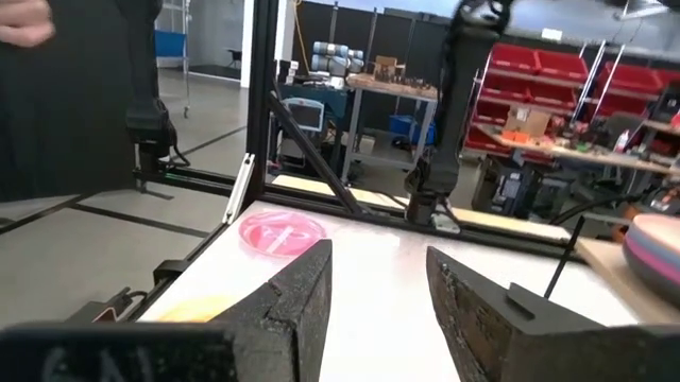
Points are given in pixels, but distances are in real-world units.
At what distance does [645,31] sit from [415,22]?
2390 mm

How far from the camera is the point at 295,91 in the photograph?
2.521 meters

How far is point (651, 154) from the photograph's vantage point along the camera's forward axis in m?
2.831

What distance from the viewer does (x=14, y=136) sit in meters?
1.812

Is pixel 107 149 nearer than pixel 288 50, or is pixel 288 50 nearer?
pixel 107 149

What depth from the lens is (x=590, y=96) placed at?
3.495 m

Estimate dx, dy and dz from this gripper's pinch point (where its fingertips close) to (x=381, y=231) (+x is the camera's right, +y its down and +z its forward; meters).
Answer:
(0.067, 0.061, 0.554)

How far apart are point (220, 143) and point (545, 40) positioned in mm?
3517

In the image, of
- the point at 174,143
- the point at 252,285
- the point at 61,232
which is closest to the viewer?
the point at 252,285

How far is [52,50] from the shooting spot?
1.776m

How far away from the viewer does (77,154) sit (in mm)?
2024

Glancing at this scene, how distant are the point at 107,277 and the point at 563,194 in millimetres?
3106

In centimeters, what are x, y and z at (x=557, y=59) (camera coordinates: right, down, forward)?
(215.7, -131.6, 338.6)

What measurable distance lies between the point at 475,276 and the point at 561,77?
4115 millimetres

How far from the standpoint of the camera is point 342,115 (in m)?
2.586

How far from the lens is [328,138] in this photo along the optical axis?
9.230 feet

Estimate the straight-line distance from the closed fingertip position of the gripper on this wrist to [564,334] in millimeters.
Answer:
65

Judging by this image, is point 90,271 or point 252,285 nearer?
point 252,285

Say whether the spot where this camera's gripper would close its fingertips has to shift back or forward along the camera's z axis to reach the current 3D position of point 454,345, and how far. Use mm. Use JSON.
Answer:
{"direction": "back", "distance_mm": 25}

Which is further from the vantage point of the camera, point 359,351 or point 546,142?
point 546,142

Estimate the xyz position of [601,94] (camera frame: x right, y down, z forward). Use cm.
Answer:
(264.1, -97.8, 342.9)

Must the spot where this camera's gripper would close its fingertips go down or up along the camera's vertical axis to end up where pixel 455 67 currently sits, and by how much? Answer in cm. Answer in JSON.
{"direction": "up", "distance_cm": 22.7}

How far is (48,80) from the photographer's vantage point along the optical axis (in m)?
1.811

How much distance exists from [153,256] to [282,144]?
51.20 inches

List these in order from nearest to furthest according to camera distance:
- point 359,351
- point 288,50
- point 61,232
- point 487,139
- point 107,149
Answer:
point 359,351, point 61,232, point 107,149, point 487,139, point 288,50

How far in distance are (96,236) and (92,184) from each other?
508mm

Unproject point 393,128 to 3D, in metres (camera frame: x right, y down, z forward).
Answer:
(0.444, -0.536, 2.941)
